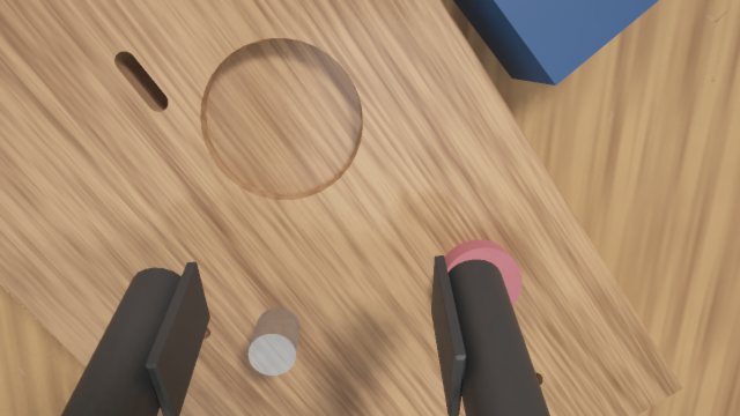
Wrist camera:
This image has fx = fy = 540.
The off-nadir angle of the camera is 17°.
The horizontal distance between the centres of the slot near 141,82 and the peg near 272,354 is 8 cm.
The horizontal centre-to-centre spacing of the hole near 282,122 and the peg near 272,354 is 6 cm.
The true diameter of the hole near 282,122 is 4 cm.
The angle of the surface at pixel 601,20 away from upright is 90°.
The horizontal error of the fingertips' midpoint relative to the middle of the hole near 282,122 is 3 cm.
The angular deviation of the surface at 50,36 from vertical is 90°.
